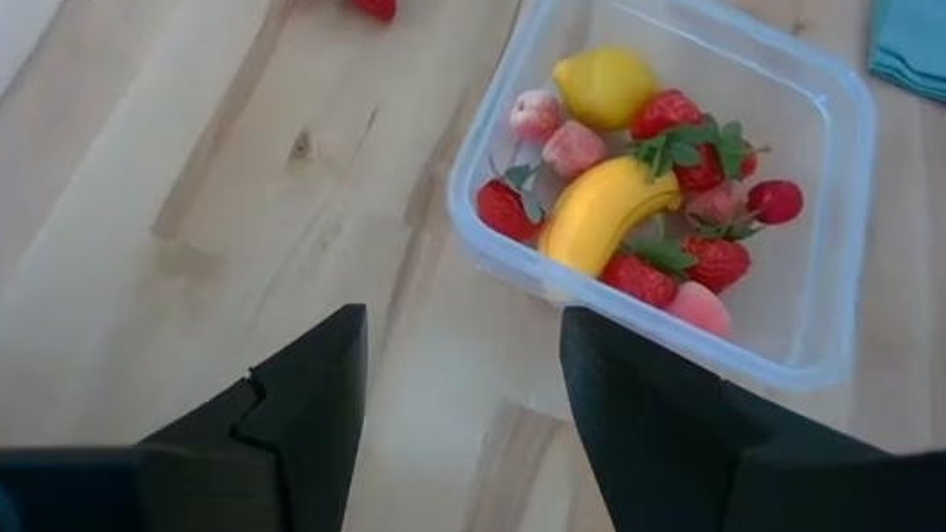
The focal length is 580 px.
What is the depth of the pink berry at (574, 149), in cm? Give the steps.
True span ≈ 2.7 cm
Edges: (554, 170), (592, 132)
Span in the image = √((592 − 554)² + (170 − 132)²) = 54 px
Distance from the camera = focal length × true span / span in the image = 580 × 2.7 / 54 = 29.0 cm
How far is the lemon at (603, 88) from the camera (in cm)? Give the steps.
True span ≈ 4.6 cm
Edges: (568, 105), (649, 68)
Span in the image = √((649 − 568)² + (105 − 68)²) = 89 px
Distance from the camera = focal length × true span / span in the image = 580 × 4.6 / 89 = 30.0 cm
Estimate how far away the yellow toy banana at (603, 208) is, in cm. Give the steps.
True span ≈ 3.5 cm
Edges: (578, 177), (626, 235)
Span in the image = √((626 − 578)² + (235 − 177)²) = 75 px
Distance from the camera = focal length × true span / span in the image = 580 × 3.5 / 75 = 27.1 cm
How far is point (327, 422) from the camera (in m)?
0.075
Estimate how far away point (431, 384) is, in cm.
26.1
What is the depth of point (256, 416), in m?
0.064
